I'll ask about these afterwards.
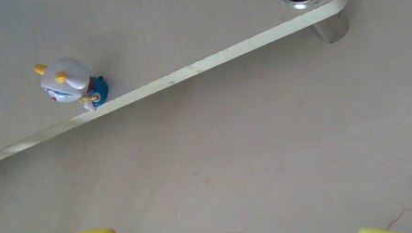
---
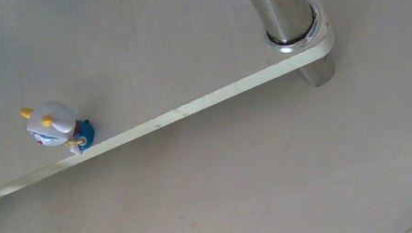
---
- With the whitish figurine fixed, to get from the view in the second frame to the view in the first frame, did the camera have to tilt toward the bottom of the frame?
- Yes
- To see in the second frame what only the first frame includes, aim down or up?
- Down
